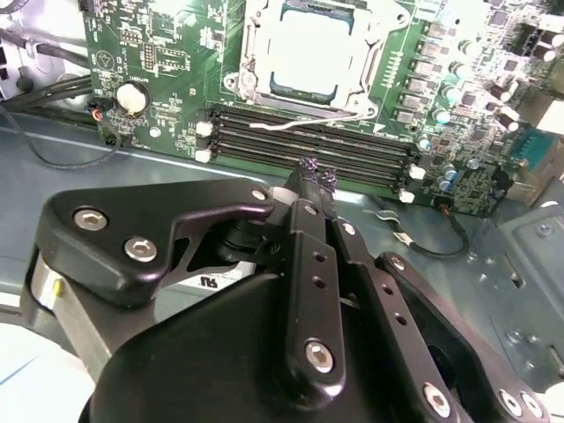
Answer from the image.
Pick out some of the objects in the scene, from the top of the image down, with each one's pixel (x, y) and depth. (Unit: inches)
black cable: [48, 49], 9.5 in
green motherboard: [451, 78], 8.5 in
black cable: [107, 125], 9.3 in
black RAM slot: [261, 136], 9.8 in
black RAM slot: [358, 139], 9.5 in

